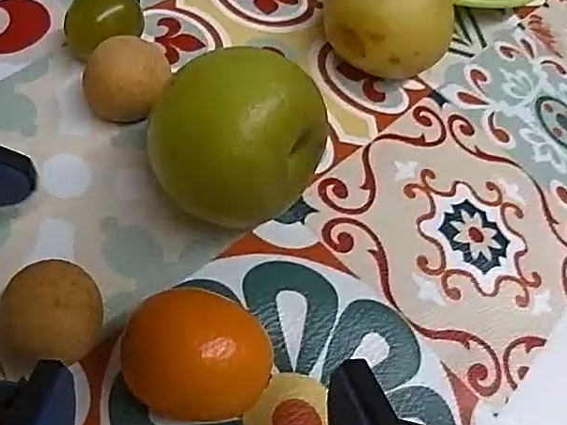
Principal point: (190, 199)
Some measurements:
Input: I need the 3D location of the green apple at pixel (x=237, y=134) in the camera's coordinate frame (x forward, y right, z down). What is it in cm?
Output: [13.9, 0.9, -1.9]
